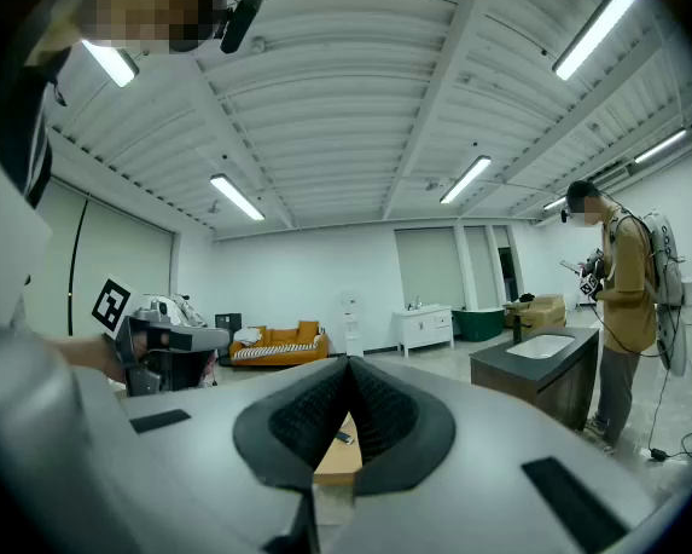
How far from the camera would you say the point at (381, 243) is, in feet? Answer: About 12.4 ft.
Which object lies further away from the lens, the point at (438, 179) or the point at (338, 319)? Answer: The point at (338, 319).
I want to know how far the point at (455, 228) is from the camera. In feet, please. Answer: About 12.6 ft.
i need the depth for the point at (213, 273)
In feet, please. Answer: About 11.7 ft.
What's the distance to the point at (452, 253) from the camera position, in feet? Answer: About 12.6 ft.
